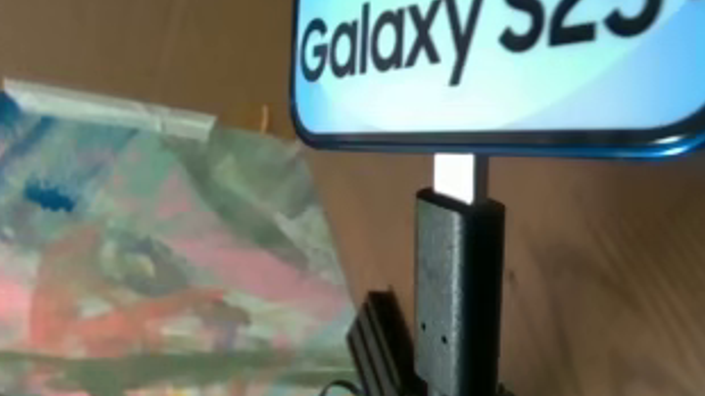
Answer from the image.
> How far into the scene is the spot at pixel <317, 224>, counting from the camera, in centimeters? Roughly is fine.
110 centimeters
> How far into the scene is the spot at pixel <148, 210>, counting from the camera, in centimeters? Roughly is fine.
101 centimeters
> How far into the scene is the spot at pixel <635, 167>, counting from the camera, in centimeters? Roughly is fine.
40 centimeters
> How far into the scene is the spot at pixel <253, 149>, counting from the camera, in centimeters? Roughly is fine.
99 centimeters
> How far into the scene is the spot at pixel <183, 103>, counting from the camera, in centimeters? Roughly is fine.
91 centimeters
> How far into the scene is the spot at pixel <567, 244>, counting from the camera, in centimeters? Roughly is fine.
44 centimeters
